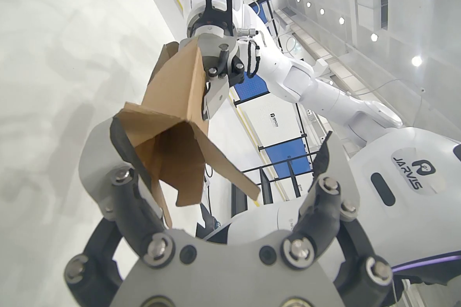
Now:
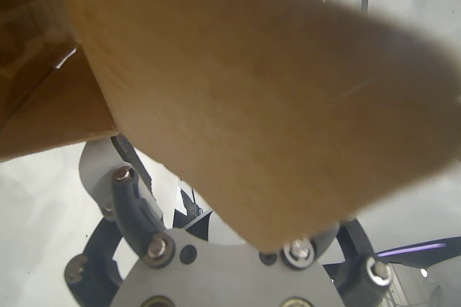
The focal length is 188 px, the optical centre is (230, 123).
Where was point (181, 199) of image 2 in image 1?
[201, 212]
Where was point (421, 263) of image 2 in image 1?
[440, 277]
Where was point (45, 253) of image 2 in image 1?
hidden
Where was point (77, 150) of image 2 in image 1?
hidden
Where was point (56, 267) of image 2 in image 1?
hidden
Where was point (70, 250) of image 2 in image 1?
hidden
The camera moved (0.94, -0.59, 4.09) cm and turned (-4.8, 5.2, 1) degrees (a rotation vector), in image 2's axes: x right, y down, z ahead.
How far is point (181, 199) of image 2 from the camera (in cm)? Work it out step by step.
Same point in image 1: (201, 212)
Lens distortion: small
Corrected for the turn = (201, 212) rotated by (4.8, -5.2, -1) degrees = (186, 195)
Shift in x = 186 - 181 = 5 px, too small to triangulate
Depth ≈ 88.0 cm
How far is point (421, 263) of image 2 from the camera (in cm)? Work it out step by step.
Same point in image 1: (440, 277)
Lens distortion: too large to triangulate
Depth ≈ 28.2 cm
